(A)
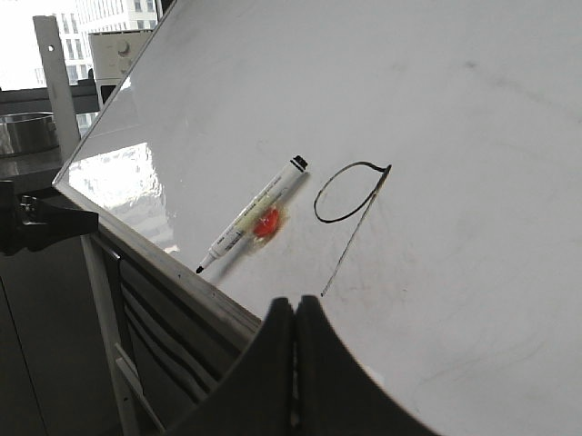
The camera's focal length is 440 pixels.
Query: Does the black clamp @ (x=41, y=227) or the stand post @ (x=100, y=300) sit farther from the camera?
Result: The stand post
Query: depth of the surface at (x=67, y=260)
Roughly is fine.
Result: About 108 centimeters
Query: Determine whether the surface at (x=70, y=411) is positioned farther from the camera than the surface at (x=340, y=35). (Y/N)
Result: Y
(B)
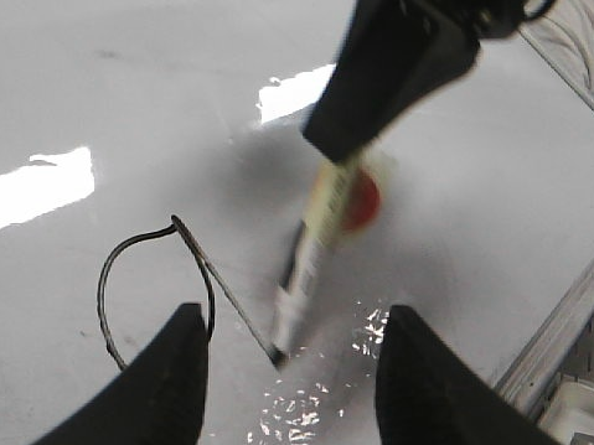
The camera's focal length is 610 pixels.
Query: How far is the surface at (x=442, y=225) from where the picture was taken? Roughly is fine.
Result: About 35 centimeters
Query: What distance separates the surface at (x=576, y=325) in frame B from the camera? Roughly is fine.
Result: About 38 centimeters
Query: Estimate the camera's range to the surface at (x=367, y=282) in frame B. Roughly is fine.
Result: About 30 centimeters
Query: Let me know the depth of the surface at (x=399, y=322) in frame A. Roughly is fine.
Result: About 28 centimeters
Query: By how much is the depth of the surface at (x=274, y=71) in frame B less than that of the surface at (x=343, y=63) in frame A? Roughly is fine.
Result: 10 centimeters
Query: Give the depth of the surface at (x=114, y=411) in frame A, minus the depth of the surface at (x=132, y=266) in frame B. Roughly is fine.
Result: 98 centimeters
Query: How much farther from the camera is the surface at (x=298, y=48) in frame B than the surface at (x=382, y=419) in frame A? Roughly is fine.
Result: 31 centimeters
